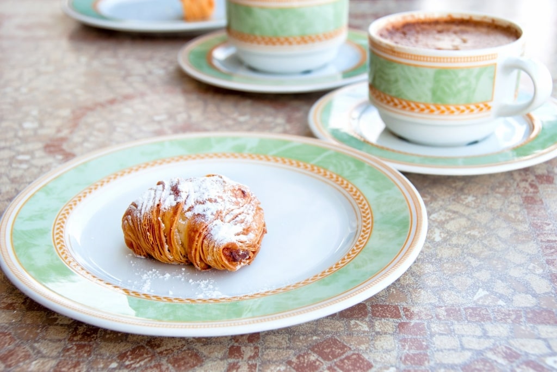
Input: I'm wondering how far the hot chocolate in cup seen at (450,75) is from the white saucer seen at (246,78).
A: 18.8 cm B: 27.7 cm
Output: A
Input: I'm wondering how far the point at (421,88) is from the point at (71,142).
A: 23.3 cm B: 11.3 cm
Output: A
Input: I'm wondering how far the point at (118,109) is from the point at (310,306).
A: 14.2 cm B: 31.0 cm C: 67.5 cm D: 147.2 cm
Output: B
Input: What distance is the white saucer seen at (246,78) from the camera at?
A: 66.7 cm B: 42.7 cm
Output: A
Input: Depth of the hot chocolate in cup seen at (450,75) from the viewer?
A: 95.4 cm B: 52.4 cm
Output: B
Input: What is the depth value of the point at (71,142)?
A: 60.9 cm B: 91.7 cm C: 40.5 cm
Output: A
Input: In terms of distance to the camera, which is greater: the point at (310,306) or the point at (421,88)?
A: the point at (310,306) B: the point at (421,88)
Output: B
